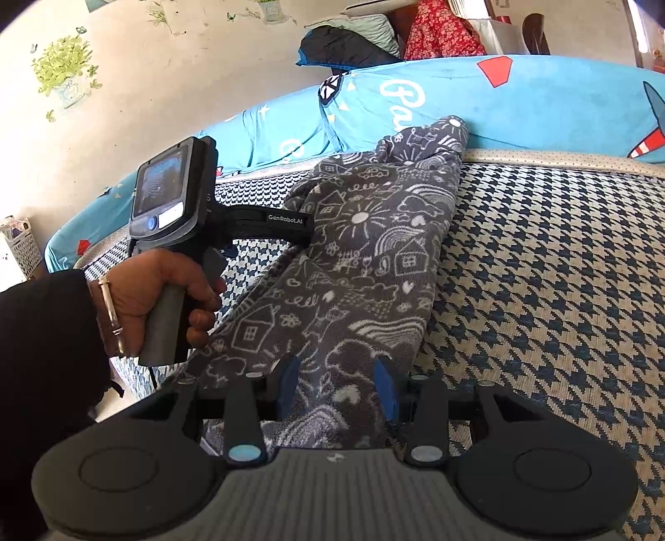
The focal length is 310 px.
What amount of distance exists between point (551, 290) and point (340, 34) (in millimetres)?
1628

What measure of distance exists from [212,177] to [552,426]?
0.253m

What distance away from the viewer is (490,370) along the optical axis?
0.595ft

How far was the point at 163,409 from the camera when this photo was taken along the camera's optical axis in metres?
0.072

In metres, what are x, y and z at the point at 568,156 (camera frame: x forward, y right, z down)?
(0.327, 0.343, -0.194)

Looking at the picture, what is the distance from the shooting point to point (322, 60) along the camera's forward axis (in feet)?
4.200

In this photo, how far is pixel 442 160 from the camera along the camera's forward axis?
366 millimetres

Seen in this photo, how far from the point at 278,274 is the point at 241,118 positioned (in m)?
0.619

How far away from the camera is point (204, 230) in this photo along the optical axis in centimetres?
24.0

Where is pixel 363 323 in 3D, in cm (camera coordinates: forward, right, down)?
(21.1, 2.0, 2.4)

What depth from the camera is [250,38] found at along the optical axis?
1.275 metres

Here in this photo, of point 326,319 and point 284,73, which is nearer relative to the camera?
point 326,319

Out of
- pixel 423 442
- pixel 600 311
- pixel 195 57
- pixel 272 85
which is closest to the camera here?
pixel 423 442

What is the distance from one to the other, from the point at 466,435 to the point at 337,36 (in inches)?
67.64

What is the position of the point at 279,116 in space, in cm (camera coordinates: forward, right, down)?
(63.1, -12.7, -39.9)

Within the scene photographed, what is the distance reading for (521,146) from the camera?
1.254ft

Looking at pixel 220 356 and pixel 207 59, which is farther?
pixel 207 59

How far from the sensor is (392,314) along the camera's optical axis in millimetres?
211

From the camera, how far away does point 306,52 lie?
4.167 feet

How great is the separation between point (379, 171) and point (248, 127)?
1.712 feet

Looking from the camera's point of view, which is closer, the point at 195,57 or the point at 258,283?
the point at 258,283

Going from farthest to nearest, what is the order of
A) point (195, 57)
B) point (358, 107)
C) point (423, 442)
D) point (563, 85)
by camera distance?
1. point (195, 57)
2. point (358, 107)
3. point (563, 85)
4. point (423, 442)

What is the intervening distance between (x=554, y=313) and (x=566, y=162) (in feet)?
0.971
